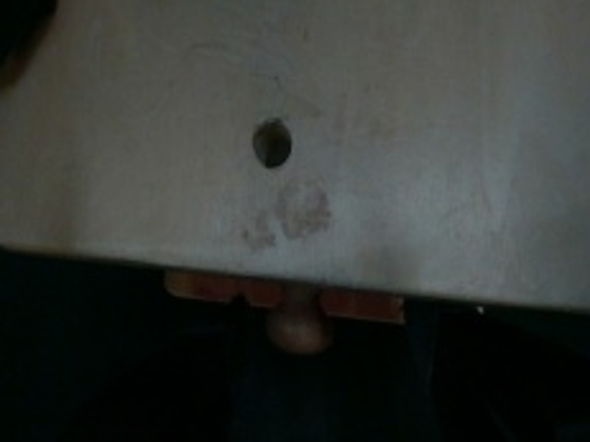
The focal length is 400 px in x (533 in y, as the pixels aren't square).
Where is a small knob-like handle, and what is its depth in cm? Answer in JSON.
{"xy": [295, 330], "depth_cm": 13.6}
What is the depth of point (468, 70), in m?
0.091
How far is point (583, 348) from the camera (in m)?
0.180
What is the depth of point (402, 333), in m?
0.192
